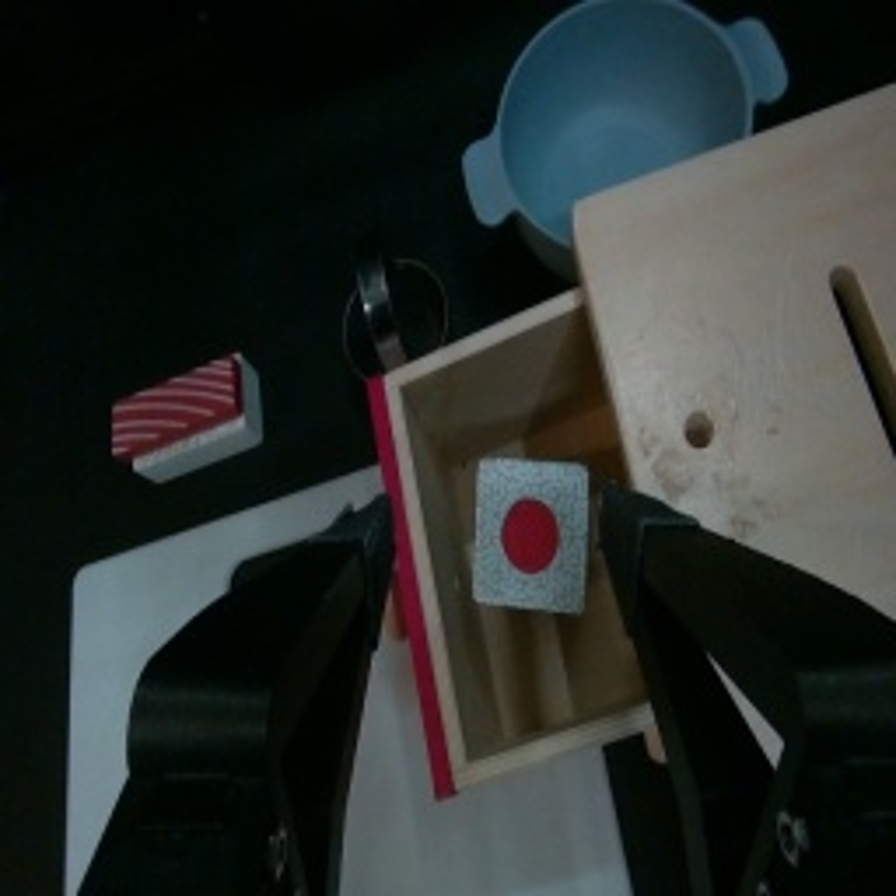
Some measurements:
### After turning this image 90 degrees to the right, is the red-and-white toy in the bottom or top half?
top

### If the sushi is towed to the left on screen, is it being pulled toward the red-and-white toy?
yes

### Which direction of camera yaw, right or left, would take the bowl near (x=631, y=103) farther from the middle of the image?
left

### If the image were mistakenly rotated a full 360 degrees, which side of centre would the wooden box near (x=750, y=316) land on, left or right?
right

